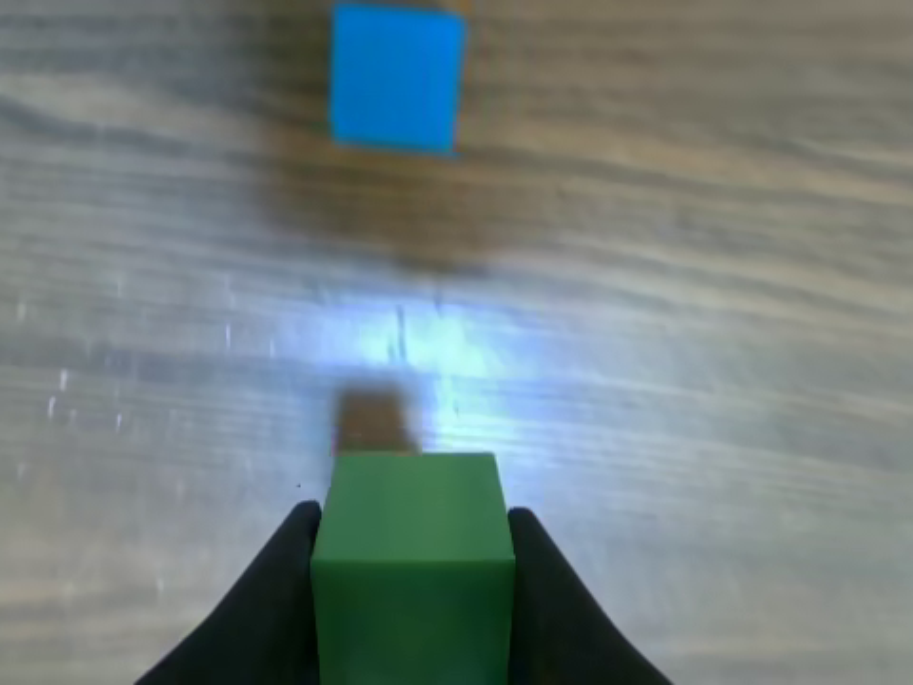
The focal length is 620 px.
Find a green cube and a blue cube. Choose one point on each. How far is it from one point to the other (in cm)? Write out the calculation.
Green cube: pixel (411, 554), depth ~ 7.8 cm
Blue cube: pixel (398, 46), depth ~ 13.4 cm
Gap across the image ~ 9.1 cm
Depth gap = 13.4 - 7.8 = 5.6 cm
Total distance = sqrt(gap across the image**2 + depth gap**2) = sqrt(9.1**2 + 5.6**2) = 10.7 cm
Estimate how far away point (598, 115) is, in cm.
16.1
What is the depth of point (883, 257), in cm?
16.7
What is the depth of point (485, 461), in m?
0.096
